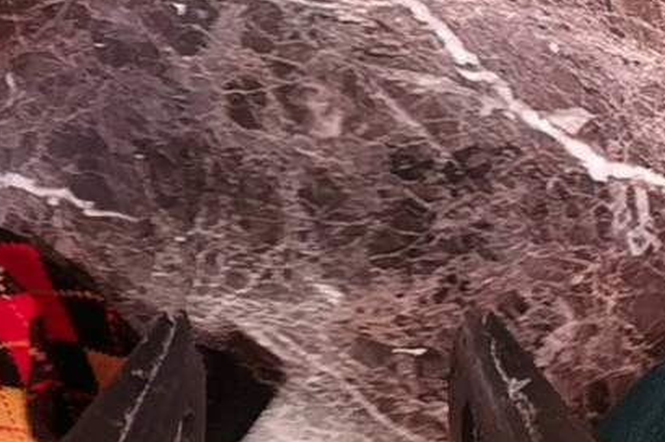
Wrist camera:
### Figure out the distance from the fingertips to the argyle fabric at x=54, y=340. Give it in centimeters. Just the number.
12

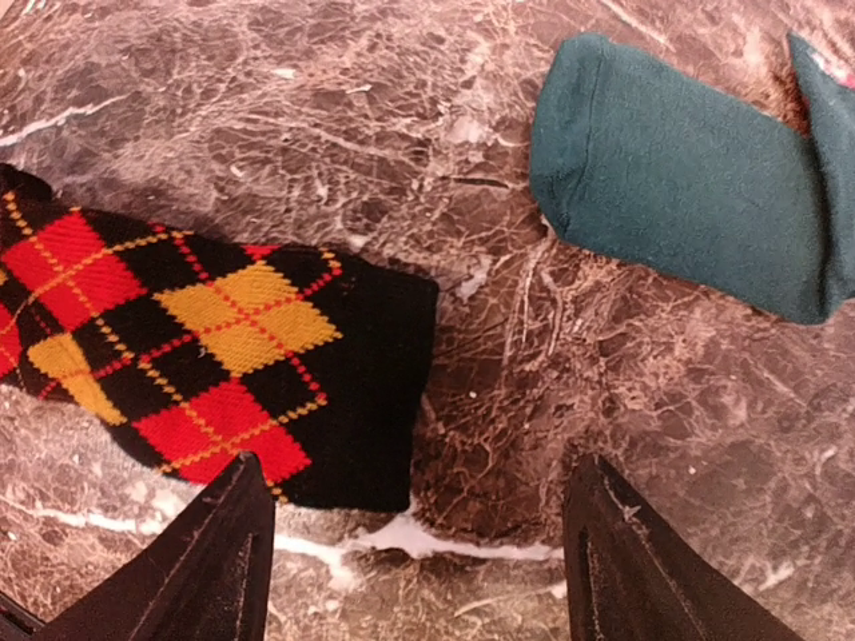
### Figure out the distance from the fingertips to the argyle sock at x=211, y=350. Give it in centimeters. Just the number.
8

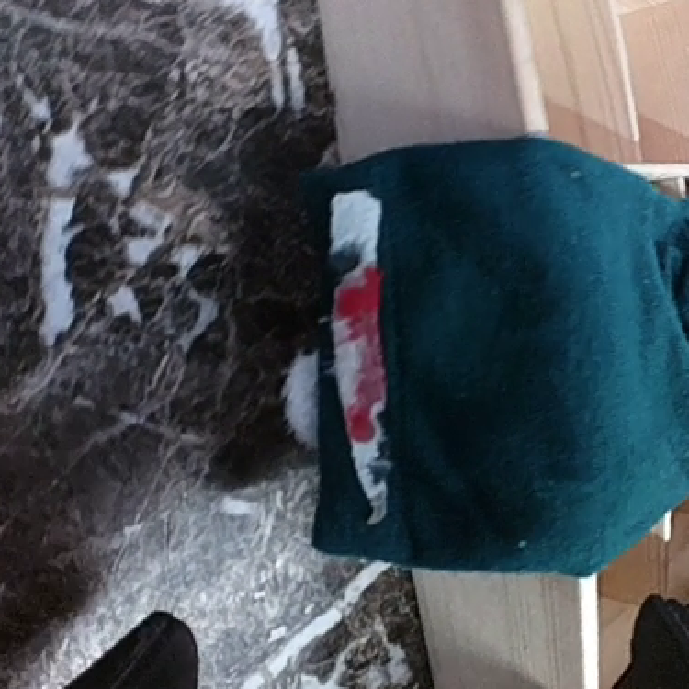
### Figure out the distance from the fingertips to the fabric at x=541, y=346. Give it in centimeters. Just the number.
6

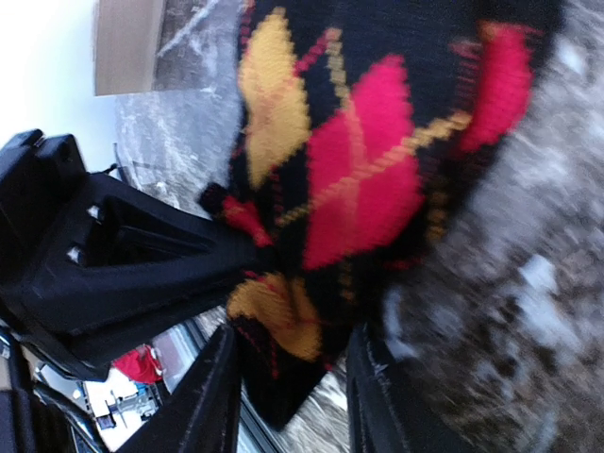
### Figure out the distance from the fingertips to the argyle fabric at x=380, y=103. Give it in centimeters. Just the number.
6

